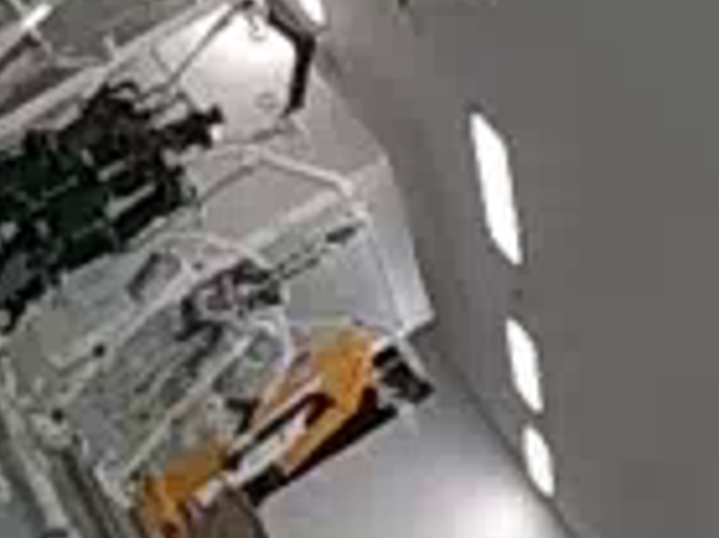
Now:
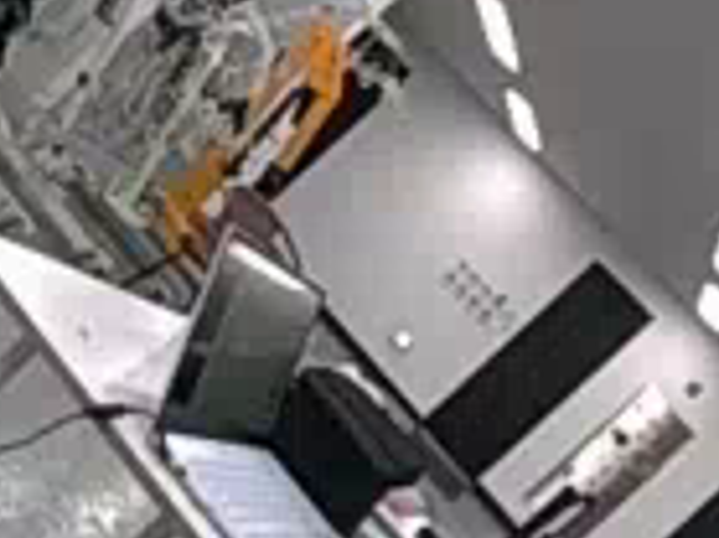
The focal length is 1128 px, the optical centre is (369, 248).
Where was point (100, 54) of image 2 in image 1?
[122, 328]
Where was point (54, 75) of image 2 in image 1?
[72, 339]
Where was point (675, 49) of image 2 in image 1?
[697, 424]
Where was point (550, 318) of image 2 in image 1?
out of view
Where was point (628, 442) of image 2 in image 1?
out of view
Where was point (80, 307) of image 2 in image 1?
out of view
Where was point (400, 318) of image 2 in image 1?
out of view
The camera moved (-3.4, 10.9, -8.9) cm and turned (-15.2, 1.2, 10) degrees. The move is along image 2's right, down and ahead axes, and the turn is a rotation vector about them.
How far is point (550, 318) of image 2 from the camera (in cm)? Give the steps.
Same point in image 1: out of view, so can't triangulate
Estimated depth ≈ 844.0 cm
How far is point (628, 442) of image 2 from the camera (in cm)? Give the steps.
Same point in image 1: out of view, so can't triangulate
Estimated depth ≈ 839.8 cm
